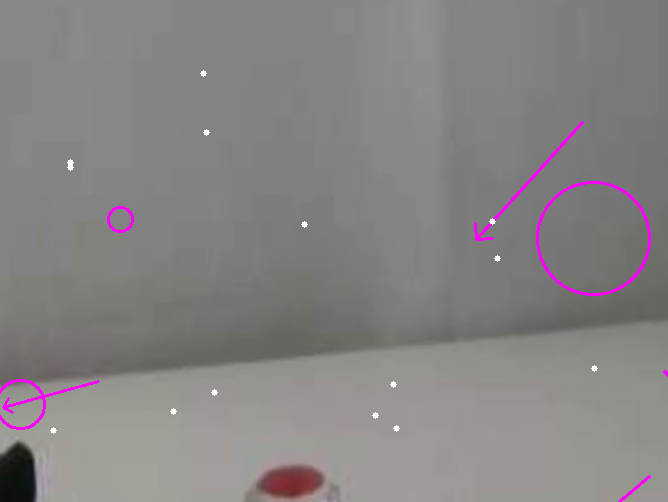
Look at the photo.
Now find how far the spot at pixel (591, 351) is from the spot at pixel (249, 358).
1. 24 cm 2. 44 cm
1. 24 cm
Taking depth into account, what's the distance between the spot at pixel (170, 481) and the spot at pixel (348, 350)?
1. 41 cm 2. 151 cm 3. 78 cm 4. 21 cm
4. 21 cm
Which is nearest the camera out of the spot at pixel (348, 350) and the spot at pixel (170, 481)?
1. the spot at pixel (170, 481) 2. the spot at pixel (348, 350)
1. the spot at pixel (170, 481)
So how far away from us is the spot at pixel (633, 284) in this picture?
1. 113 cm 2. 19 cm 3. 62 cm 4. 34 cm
3. 62 cm
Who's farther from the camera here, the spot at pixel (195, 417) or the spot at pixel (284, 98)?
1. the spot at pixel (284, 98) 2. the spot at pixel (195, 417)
1. the spot at pixel (284, 98)
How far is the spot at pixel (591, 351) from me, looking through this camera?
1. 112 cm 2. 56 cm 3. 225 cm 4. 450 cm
2. 56 cm
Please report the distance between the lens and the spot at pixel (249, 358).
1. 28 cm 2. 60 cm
2. 60 cm
